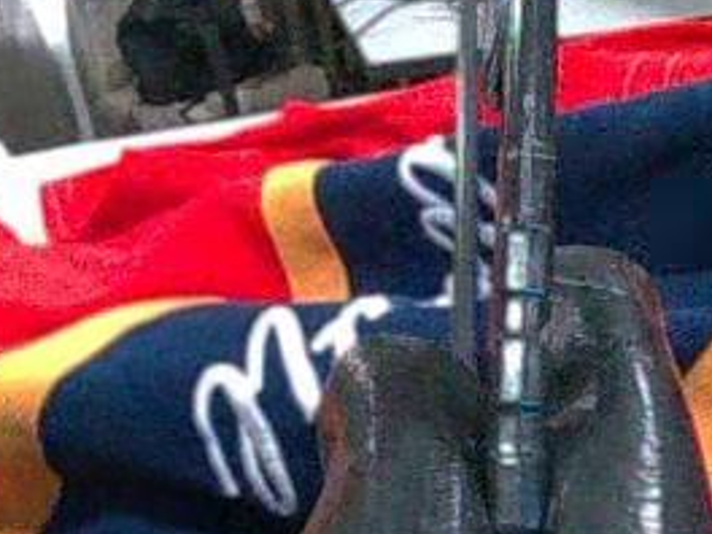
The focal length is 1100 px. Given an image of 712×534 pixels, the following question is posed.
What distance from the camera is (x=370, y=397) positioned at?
0.081 metres

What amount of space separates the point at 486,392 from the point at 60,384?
0.158 m

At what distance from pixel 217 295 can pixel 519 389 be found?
0.662ft

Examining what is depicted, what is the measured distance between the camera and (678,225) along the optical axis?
0.212 metres

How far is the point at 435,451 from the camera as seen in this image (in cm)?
7.3

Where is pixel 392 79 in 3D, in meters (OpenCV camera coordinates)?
(0.030, -0.153, 0.914)

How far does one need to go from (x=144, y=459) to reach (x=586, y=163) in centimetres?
10.4

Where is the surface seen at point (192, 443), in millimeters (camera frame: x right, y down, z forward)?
(-30, 33, 208)

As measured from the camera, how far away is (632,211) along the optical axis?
0.708 ft

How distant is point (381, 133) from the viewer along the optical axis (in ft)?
1.608

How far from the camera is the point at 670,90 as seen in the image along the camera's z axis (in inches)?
8.27

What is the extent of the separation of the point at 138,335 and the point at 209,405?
1.07 inches

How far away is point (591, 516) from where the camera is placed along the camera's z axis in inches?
2.60

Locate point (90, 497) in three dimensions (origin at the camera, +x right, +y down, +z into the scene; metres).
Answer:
(-0.055, 0.048, 0.230)

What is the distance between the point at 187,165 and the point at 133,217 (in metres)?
0.030

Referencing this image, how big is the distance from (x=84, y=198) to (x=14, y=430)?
275mm

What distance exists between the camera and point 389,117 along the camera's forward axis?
1.618 feet

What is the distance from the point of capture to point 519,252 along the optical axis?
0.284 feet
